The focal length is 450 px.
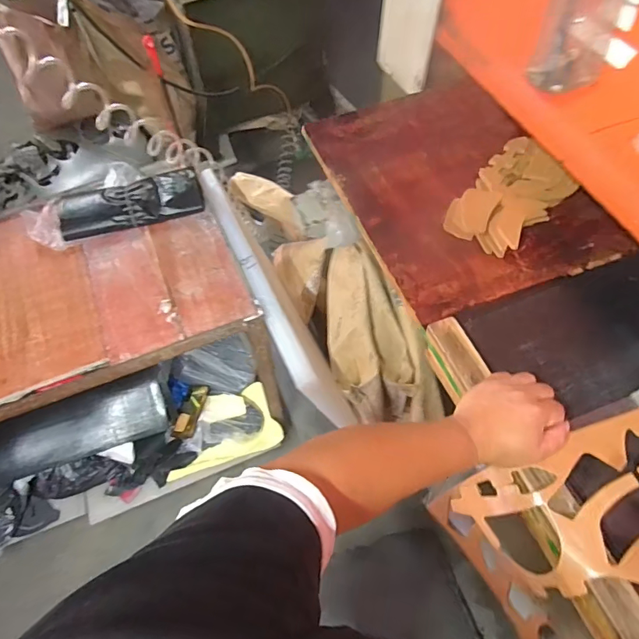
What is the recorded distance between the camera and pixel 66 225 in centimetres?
94.3

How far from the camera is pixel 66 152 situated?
1.72 meters

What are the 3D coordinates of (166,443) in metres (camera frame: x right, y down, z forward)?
(-0.442, 0.360, 1.270)

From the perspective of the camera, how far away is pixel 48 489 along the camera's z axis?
1.16 metres

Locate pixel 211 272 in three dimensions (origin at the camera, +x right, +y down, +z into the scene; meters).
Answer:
(-0.218, -0.092, 0.903)

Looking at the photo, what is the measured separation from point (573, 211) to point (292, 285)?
851 mm

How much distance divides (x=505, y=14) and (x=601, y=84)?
18.8 cm

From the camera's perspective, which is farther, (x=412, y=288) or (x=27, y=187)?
(x=27, y=187)

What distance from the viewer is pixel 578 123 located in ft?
1.91

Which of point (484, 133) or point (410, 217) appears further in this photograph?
point (484, 133)

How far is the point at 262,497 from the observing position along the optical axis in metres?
0.28

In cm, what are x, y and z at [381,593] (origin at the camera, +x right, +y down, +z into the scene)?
(16.1, 72.0, 117.8)

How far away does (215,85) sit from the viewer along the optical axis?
1.85m

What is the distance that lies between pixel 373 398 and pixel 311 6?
1412mm

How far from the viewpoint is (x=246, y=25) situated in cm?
156.8

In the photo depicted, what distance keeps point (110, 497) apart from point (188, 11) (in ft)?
4.84

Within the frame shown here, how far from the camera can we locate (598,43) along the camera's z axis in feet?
1.73

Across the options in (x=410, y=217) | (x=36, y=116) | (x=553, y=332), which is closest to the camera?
(x=553, y=332)

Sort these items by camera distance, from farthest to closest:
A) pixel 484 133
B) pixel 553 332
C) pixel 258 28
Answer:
pixel 258 28, pixel 484 133, pixel 553 332

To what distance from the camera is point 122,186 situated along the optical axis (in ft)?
3.33

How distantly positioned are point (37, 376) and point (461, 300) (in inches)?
29.24

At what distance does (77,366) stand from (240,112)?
5.151ft

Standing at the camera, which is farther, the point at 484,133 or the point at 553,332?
the point at 484,133
